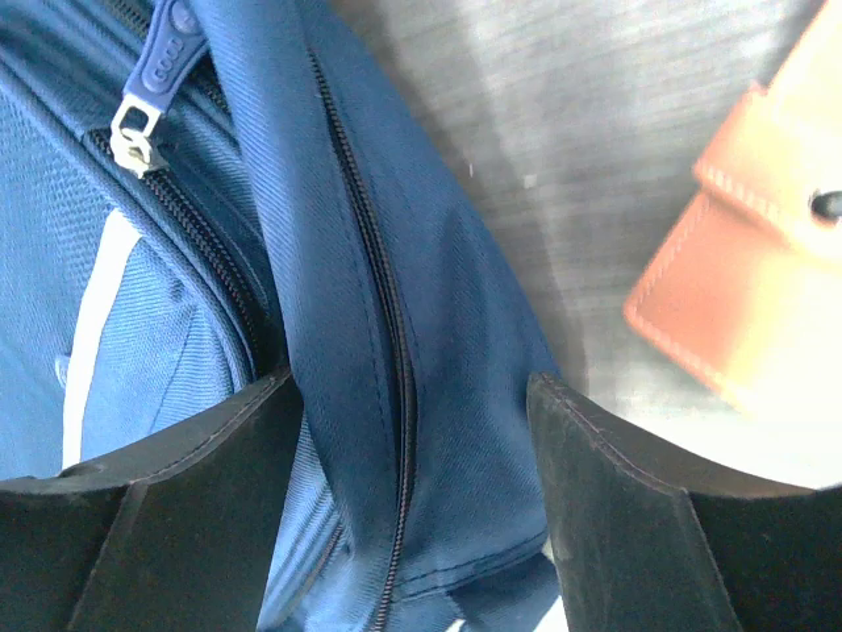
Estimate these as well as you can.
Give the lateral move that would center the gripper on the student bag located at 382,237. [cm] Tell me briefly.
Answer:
About 0.8 cm to the left, I think.
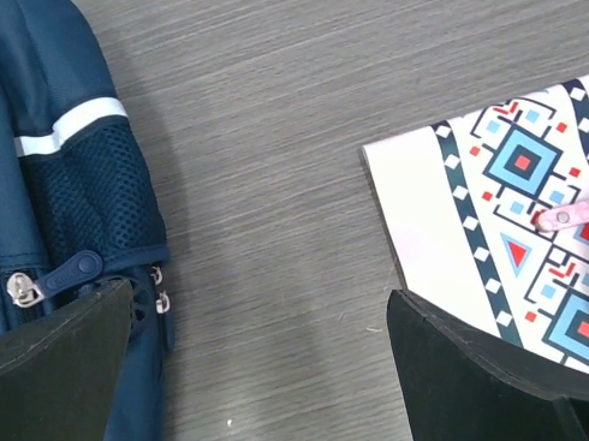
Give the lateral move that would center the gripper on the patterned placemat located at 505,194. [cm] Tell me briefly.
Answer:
About 13.7 cm to the right, I think.
